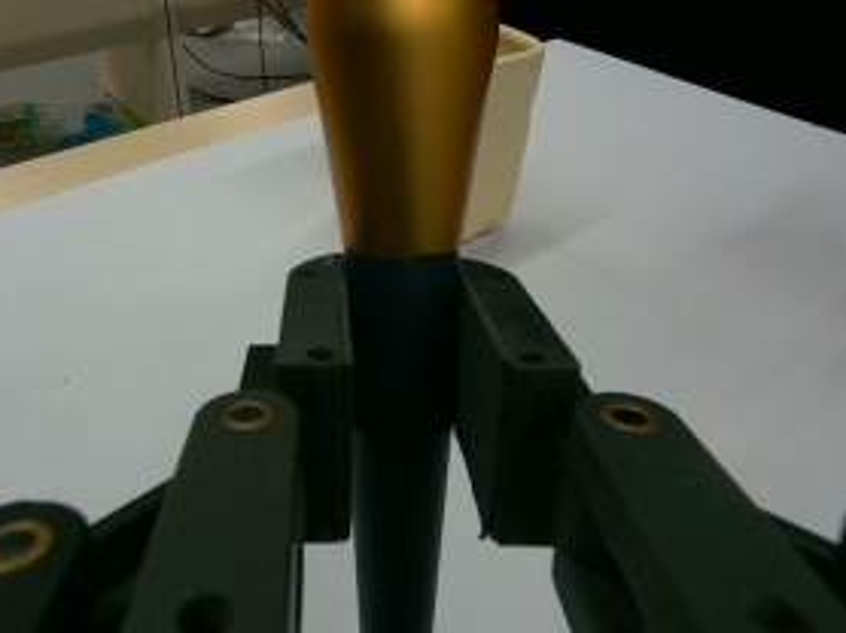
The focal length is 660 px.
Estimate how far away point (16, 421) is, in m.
0.276
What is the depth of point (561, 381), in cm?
6.7
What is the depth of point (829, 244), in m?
0.390
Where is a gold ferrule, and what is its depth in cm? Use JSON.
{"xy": [403, 22], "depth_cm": 7.5}
